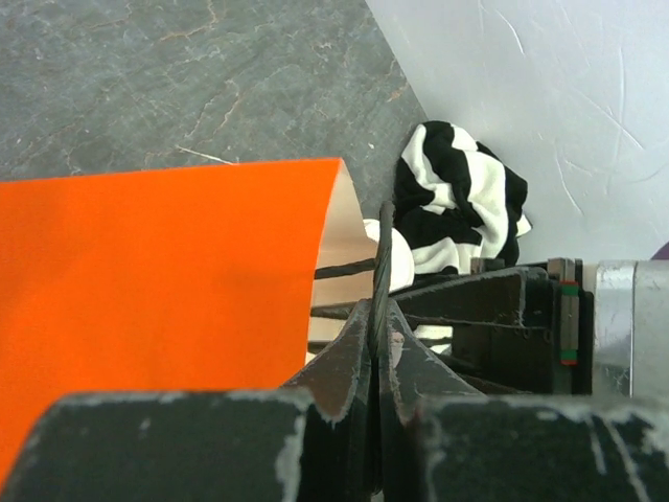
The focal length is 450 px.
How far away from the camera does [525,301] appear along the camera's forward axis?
15.3 centimetres

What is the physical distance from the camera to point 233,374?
0.196 m

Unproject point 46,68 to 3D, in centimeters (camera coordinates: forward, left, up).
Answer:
(41.8, 24.8, 15.8)

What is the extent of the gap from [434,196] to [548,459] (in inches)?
22.67

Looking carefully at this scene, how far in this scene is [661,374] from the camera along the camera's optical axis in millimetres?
95

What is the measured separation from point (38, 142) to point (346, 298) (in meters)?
0.327

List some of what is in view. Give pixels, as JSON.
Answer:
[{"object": "black cord handle", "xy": [384, 246]}]

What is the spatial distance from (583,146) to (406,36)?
0.326m

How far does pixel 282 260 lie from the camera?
0.203 meters

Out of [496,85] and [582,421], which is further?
[496,85]

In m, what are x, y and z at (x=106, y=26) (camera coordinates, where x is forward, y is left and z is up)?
(0.456, 0.217, 0.215)

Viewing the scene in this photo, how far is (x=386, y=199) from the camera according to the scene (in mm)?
615

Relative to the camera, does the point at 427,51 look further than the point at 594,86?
Yes

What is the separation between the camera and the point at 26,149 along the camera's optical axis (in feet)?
1.296

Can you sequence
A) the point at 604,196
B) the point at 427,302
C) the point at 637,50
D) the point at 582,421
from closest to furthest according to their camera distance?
the point at 582,421 → the point at 427,302 → the point at 637,50 → the point at 604,196

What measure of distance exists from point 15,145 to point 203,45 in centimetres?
21.7

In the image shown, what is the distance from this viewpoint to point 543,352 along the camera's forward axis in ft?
0.512

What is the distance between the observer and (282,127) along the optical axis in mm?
547
